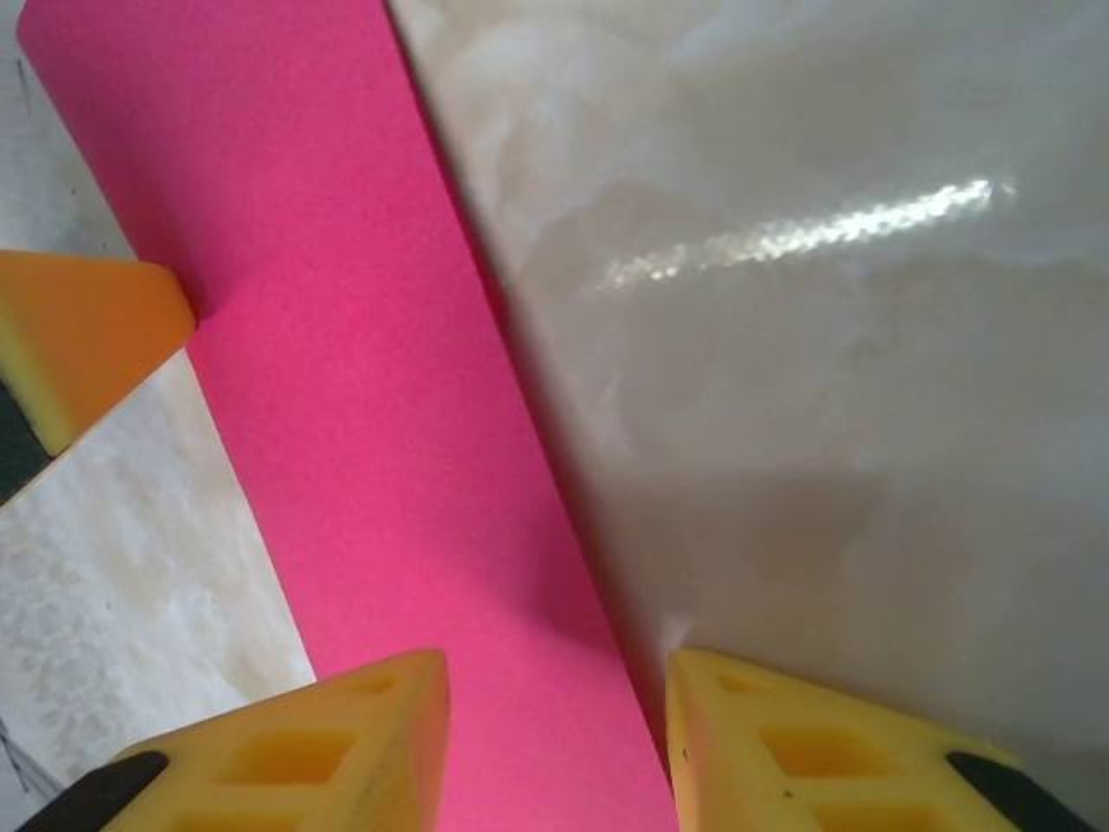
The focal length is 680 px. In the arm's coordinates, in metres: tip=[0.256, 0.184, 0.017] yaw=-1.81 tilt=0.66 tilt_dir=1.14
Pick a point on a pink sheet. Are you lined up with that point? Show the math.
Pink sheet: at (252, 137)
Going straight down, the gripper lands at: (595, 648)
Error right in the image ≈ -0.066 m
Error up in the image ≈ 0.071 m
Image right, in the arm's axes = (cos(yaw), sin(yaw)) = (cos(-1.81), sin(-1.81)) = (-0.237, -0.972)
Image up, in the arm's axes = (-sin(yaw), cos(yaw)) = (0.972, -0.237)
Move = error right × image right + error up × image up = -0.066 × (-0.237, -0.972) + 0.071 × (0.972, -0.237) = (0.085, 0.047) m
Target = tip + move = (0.256, 0.184) + (0.085, 0.047) = (0.341, 0.231) m
Length of the move = √(0.085² + 0.047²) = 0.097 m
Lined up (within 0.02 m)? 0.097 ≥ 0.02, so no
